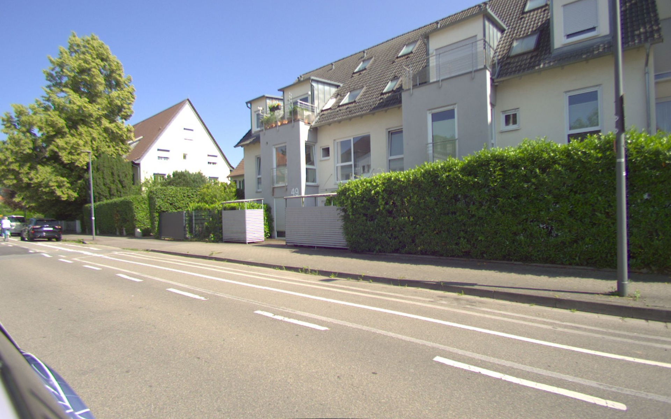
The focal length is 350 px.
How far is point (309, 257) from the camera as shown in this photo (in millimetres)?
11994

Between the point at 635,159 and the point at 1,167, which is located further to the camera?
the point at 1,167

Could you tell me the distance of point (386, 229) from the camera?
35.6ft

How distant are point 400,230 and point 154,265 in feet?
27.0

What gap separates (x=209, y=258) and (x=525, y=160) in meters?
10.7

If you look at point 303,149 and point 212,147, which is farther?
point 212,147

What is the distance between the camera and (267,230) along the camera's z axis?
65.2 feet

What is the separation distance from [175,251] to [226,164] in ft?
106

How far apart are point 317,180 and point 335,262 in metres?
9.62

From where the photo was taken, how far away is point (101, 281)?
8.76m

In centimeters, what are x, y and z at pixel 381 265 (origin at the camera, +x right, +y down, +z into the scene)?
(146, 158, 990)

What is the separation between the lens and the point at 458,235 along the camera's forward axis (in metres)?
9.38

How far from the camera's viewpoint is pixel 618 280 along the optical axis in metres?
6.97

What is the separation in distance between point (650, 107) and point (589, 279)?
7152 mm

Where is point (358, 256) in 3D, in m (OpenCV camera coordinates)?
(0.93, 1.57, 11.73)

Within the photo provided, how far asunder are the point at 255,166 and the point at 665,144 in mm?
20595

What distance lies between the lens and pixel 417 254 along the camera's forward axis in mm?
10415

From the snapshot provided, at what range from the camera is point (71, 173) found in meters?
33.5

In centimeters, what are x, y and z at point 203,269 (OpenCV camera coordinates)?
(-393, 183, 1083)

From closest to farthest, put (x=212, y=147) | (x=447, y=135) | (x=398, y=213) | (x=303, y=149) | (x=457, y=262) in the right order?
(x=457, y=262)
(x=398, y=213)
(x=447, y=135)
(x=303, y=149)
(x=212, y=147)

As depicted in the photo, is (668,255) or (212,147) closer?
(668,255)

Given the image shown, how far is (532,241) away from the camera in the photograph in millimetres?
8284

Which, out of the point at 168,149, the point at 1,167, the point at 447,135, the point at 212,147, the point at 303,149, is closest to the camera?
the point at 447,135
